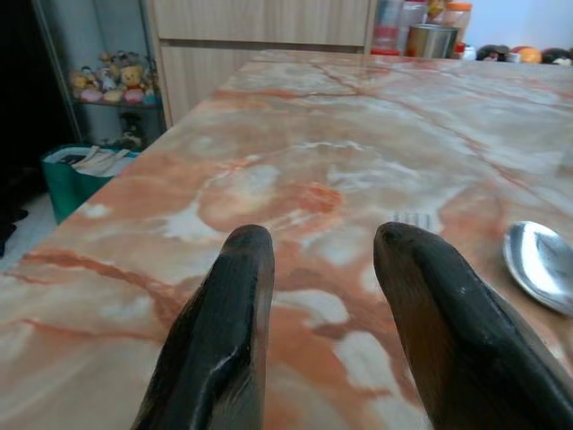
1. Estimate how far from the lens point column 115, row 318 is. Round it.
Looks like 0.16 m.
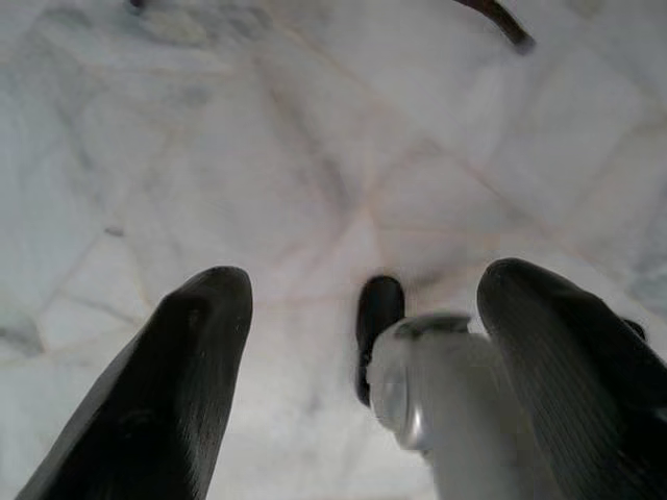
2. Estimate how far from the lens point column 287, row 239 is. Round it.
Looks like 0.66 m.
